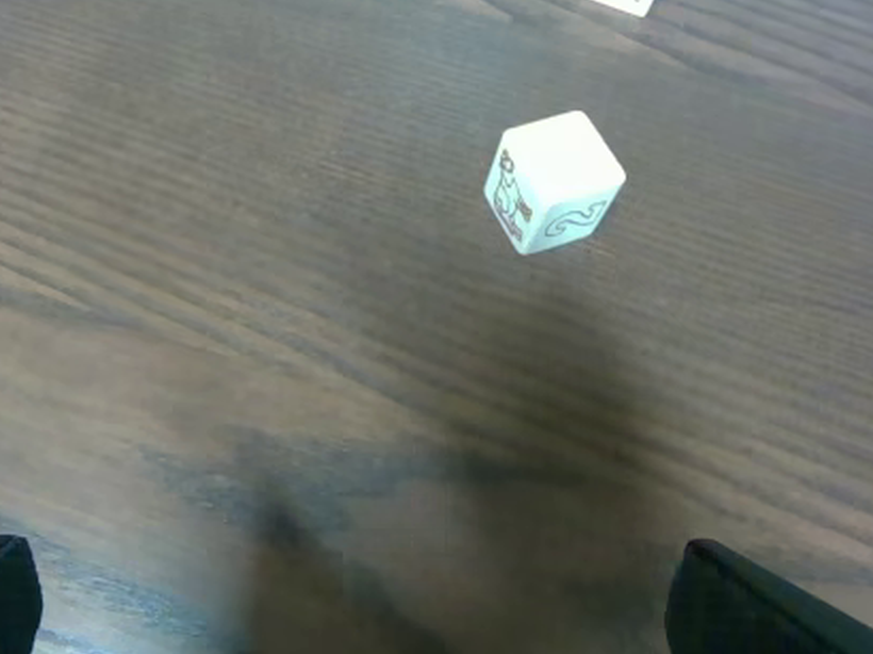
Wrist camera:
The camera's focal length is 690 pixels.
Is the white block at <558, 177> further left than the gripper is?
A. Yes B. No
B.
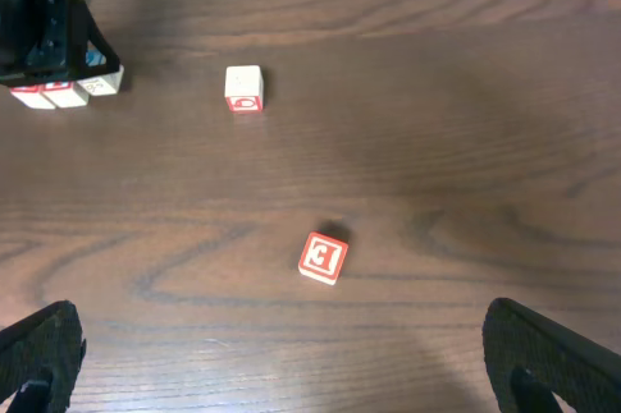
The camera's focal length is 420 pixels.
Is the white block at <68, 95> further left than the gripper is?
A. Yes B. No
A.
